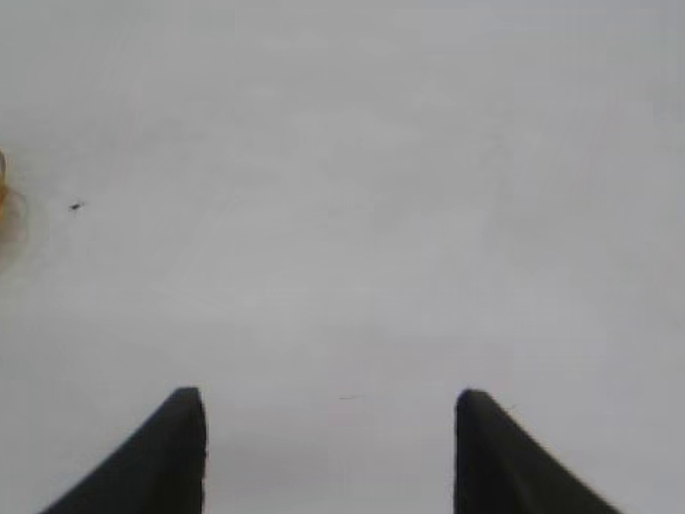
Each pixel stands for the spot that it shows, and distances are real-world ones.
The distance from the spot at (392, 411) to the spot at (626, 0) is 15.8 inches.
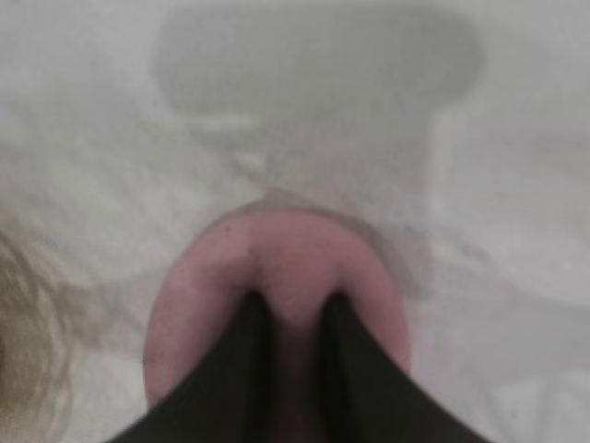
The distance from the spot at (448, 384) to the spot at (462, 396) is 0.3 inches.
